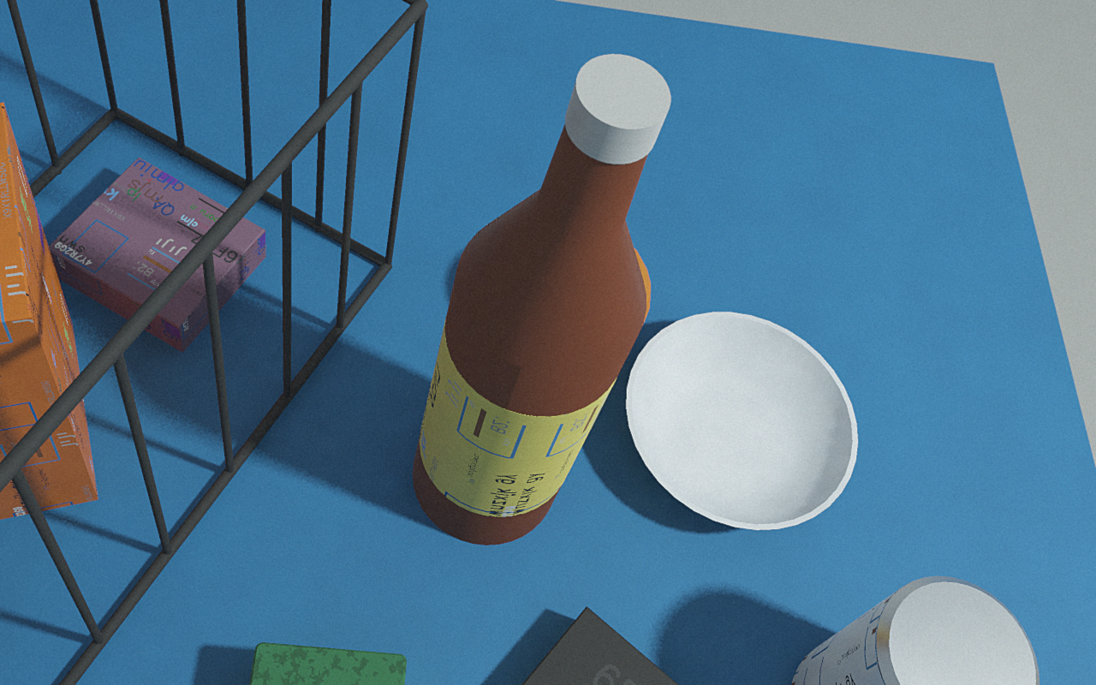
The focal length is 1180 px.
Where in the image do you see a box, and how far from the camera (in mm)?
(150, 247), 617 mm

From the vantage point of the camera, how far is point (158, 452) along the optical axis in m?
0.59

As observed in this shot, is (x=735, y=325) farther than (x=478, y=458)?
Yes

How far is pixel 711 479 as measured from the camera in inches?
25.12

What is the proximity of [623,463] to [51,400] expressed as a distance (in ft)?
0.96

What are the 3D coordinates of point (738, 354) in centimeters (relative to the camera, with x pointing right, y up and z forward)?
(10.8, -0.7, 67.0)

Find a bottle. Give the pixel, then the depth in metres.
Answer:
(541, 318), 0.427 metres

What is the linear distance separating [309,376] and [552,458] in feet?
0.56

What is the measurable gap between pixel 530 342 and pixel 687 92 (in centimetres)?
39.9

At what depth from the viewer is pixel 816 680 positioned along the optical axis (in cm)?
55.6

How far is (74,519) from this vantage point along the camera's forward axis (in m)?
0.57

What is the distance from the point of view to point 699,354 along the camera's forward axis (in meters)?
0.67

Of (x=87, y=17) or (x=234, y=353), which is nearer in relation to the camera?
(x=234, y=353)

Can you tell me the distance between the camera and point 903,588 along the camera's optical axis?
513 mm

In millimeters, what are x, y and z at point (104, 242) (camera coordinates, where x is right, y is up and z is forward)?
(-231, 52, 613)

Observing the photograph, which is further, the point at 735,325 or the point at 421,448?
the point at 735,325

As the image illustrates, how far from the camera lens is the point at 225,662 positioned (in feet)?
1.80

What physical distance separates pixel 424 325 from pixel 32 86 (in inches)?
9.24

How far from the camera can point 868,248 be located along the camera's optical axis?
74.5 centimetres
